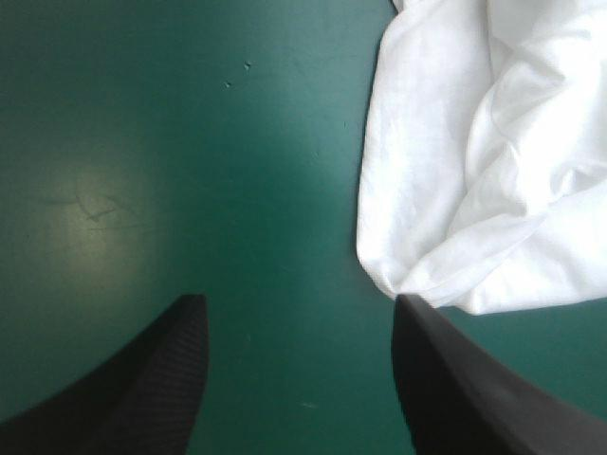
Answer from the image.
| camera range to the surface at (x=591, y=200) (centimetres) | 24.8 |
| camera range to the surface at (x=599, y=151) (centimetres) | 24.2 |
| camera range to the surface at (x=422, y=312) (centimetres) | 10.4 |
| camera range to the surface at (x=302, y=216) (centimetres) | 25.1 |
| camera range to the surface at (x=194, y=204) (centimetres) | 25.1 |
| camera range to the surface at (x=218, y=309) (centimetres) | 25.8 |
